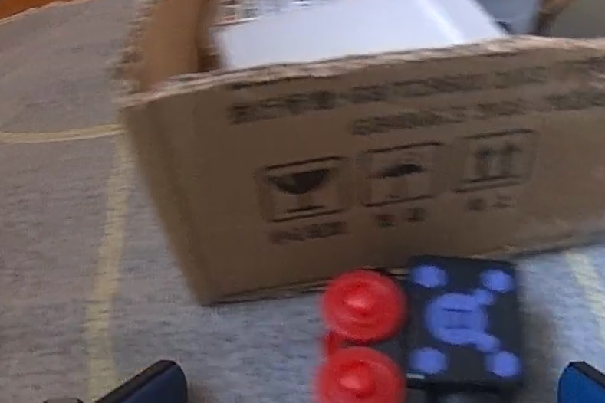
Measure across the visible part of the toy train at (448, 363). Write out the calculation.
Actual span ~ 4.5 cm
Endpoints: (321, 363), (524, 363)
Span in pixels = 524 - 321 = 203 px
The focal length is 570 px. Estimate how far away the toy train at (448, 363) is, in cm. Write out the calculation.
Distance from the camera = focal length * actual span / span in pixels = 570 * 4.5 / 203 = 12.6 cm
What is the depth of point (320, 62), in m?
0.115
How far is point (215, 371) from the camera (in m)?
0.152
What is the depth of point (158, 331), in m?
0.158
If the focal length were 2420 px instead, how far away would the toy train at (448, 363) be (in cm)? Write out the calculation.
Distance from the camera = focal length * actual span / span in pixels = 2420 * 4.5 / 203 = 53.6 cm
